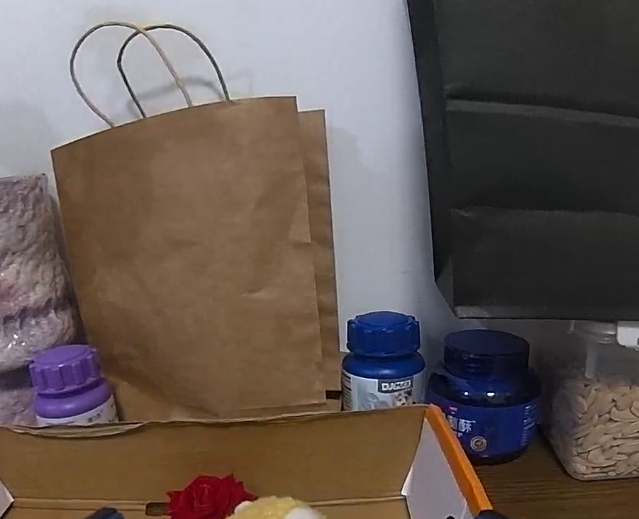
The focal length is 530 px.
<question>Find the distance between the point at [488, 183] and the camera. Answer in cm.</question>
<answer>28.9 centimeters.</answer>
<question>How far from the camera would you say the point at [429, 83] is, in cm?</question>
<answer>32.8 centimeters.</answer>
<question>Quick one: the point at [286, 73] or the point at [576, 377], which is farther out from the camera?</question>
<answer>The point at [286, 73].</answer>
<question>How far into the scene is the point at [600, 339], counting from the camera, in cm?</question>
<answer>29.4 centimeters.</answer>
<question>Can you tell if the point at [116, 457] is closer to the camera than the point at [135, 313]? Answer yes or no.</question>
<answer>Yes.</answer>
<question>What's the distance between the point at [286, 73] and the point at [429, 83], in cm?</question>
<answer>12.3 centimeters.</answer>
